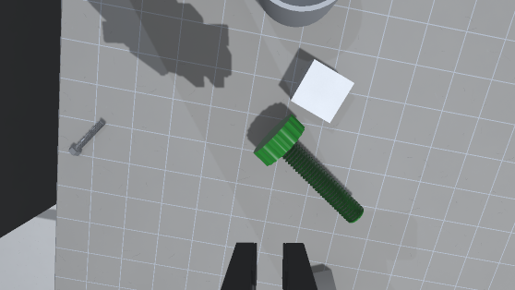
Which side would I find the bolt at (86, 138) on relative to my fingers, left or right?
left
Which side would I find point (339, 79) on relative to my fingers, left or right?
right
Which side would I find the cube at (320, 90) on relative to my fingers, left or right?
right
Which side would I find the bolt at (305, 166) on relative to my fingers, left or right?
right
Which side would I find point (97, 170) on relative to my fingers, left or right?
left
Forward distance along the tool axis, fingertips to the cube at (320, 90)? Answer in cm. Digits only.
15.9
